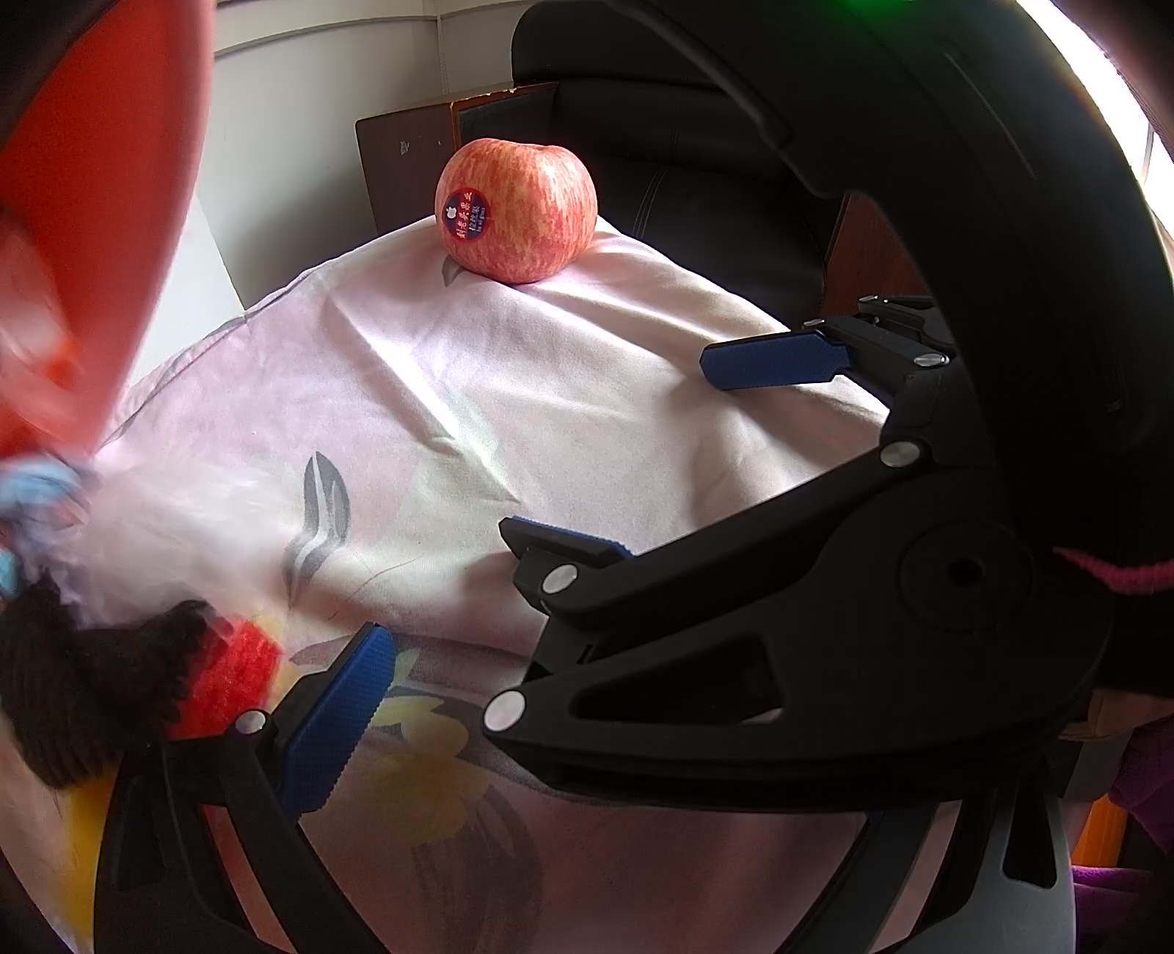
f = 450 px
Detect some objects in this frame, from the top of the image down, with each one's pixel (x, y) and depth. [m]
black leather chair: [675, 164]; 0.781 m
red apple: [506, 212]; 0.169 m

